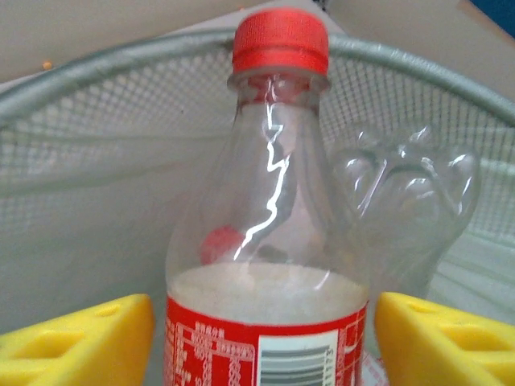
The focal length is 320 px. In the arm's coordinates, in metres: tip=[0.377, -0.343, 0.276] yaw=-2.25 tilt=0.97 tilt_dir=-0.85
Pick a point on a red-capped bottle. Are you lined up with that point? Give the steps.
Red-capped bottle: at (267, 273)
Going straight down, the gripper lands at: (263, 310)
Gap right in the image ≈ -0.004 m
Gap up in the image ≈ 0.006 m
Image right, in the arm's axes = (cos(yaw), sin(yaw)) = (cos(-2.25), sin(-2.25)) = (-0.628, -0.778)
Image up, in the arm's axes = (-sin(yaw), cos(yaw)) = (0.778, -0.628)
Move = gap right × image right + gap up × image up = -0.004 × (-0.628, -0.778) + 0.006 × (0.778, -0.628) = (0.007, -0.001) m
New position = tip + move = (0.377, -0.343) + (0.007, -0.001) = (0.384, -0.344) m
Distance to move = √(0.007² + (-0.001)²) = 0.007 m
Lined up (within 0.02 m)? 0.007 < 0.02, so yes
